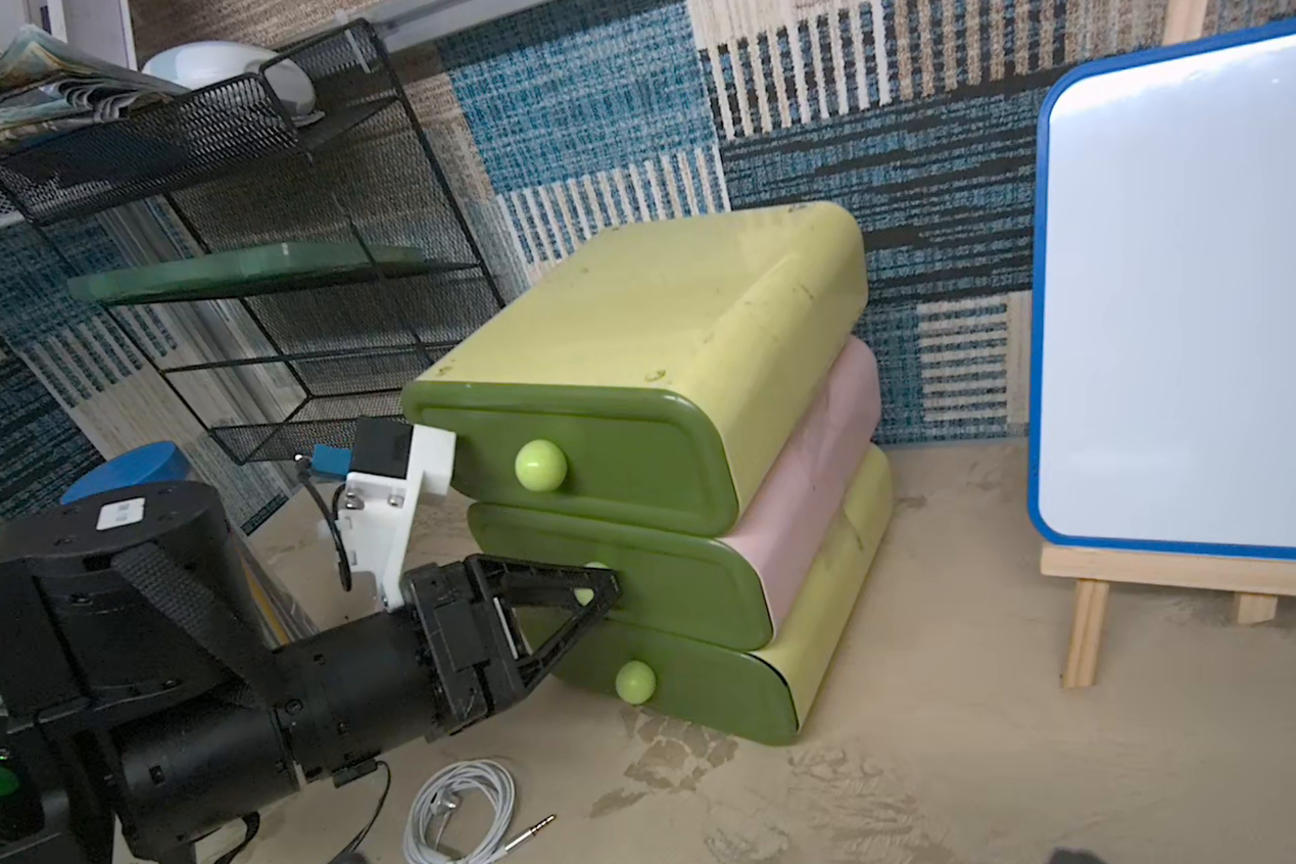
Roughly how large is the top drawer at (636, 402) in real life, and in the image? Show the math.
Real size ≈ 24.2 cm
Opposite edges: (509, 504), (858, 228)
Size in pixels = sqrt((858 - 509)^2 + (504 - 228)^2) = 445 px
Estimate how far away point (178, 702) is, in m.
0.249
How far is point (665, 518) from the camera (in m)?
0.325
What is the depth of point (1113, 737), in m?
0.365
